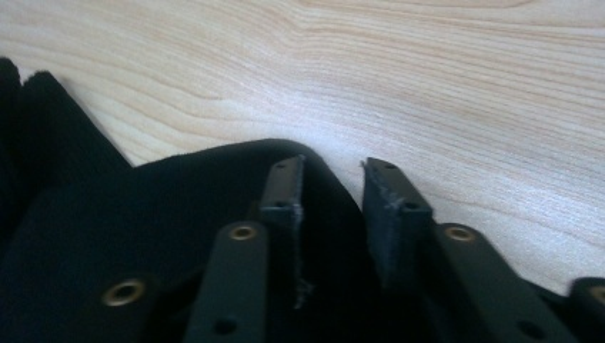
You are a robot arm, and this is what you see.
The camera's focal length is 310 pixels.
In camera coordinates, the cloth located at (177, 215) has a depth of 103 mm.
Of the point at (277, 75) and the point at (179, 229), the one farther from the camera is the point at (277, 75).
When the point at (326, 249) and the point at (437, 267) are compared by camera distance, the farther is the point at (326, 249).
